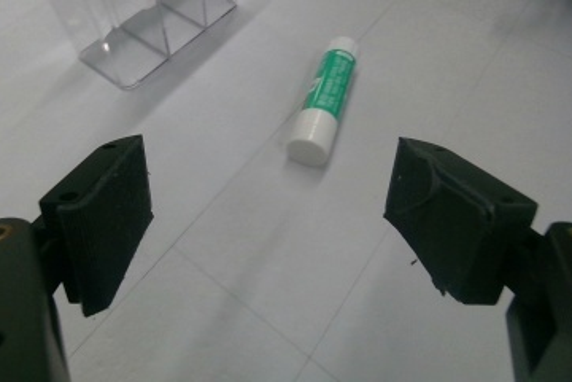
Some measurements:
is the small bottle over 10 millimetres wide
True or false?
True

